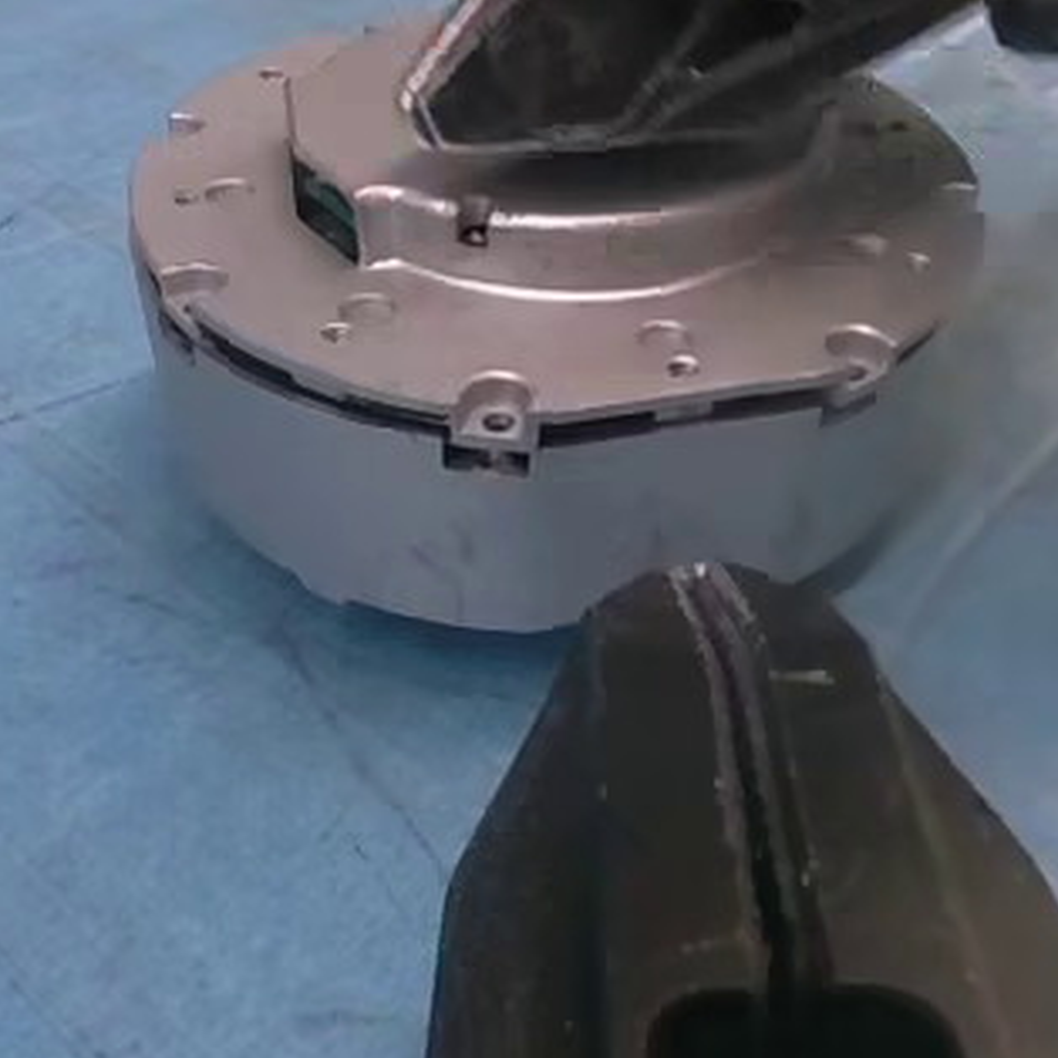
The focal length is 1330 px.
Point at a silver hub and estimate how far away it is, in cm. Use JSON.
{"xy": [480, 392], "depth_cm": 12.0}
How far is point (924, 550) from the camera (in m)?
0.160
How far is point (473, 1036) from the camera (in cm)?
6.0
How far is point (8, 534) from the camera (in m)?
0.160
